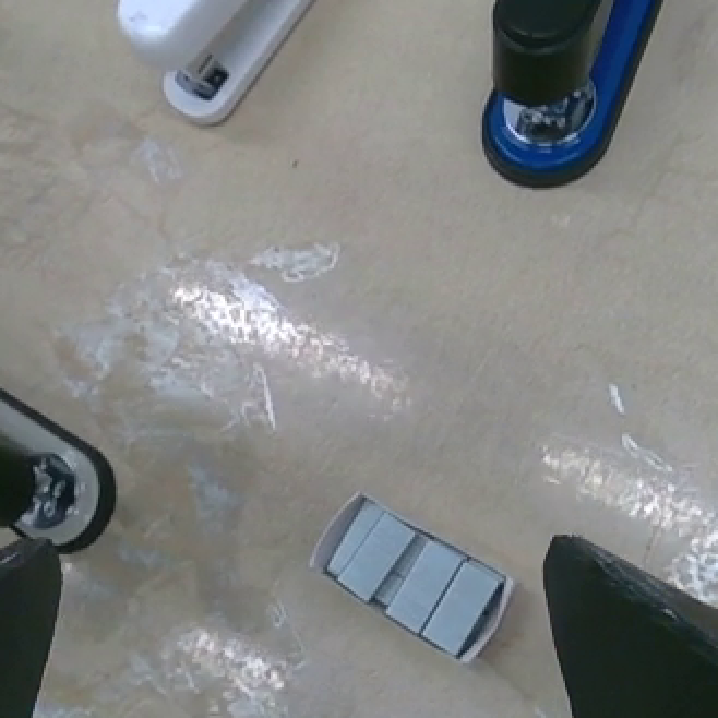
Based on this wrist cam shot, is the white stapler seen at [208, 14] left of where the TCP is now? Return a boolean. true
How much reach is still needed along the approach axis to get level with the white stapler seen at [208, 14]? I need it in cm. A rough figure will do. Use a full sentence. Along where the gripper points, the separation between its tips and the white stapler seen at [208, 14] is 21 cm.
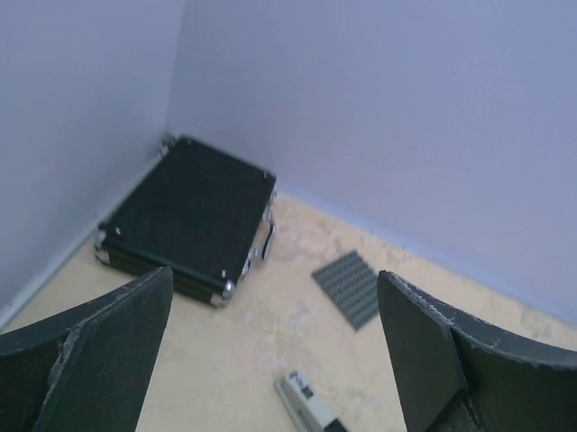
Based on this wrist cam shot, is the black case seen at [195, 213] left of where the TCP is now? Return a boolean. true
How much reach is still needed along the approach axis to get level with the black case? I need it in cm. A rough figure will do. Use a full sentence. Along where the gripper points, the separation between its tips and the black case is 30 cm.
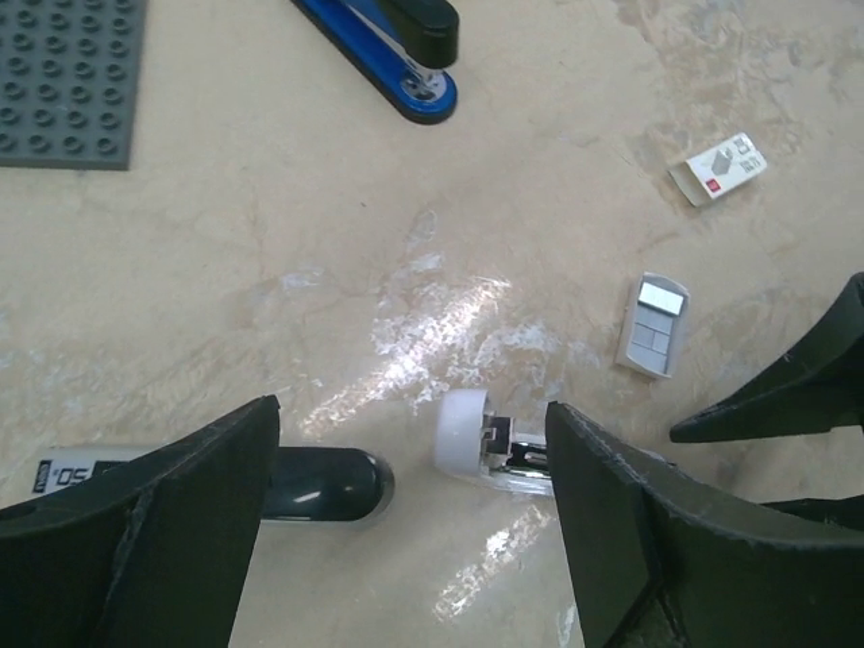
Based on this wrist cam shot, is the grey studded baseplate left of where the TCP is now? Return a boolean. true
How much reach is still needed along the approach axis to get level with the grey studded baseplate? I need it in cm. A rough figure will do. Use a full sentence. Along where the gripper points, the separation between its tips and the grey studded baseplate is 23 cm.
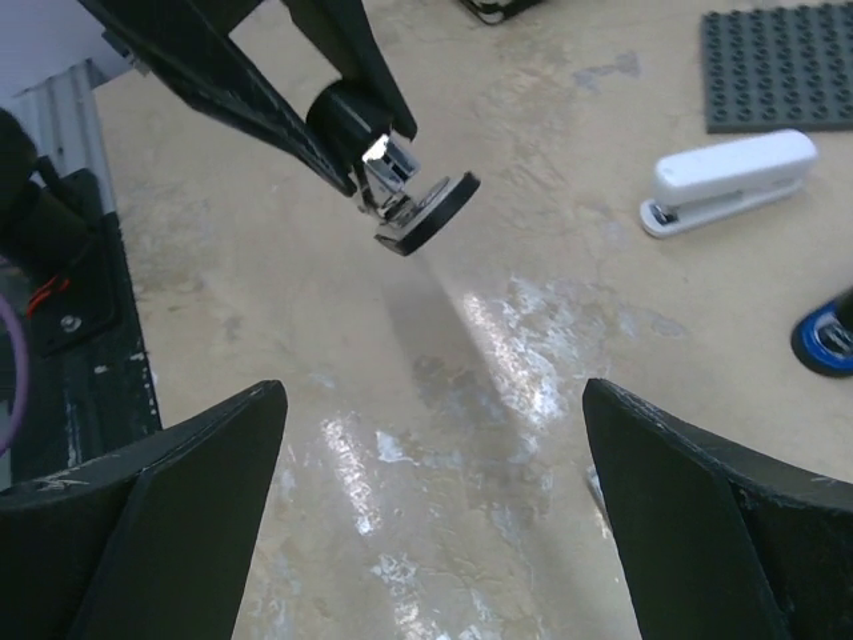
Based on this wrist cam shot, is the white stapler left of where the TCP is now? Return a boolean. false
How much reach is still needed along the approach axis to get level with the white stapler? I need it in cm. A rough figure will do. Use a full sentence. Along where the gripper points, the separation between its tips and the white stapler is 19 cm.
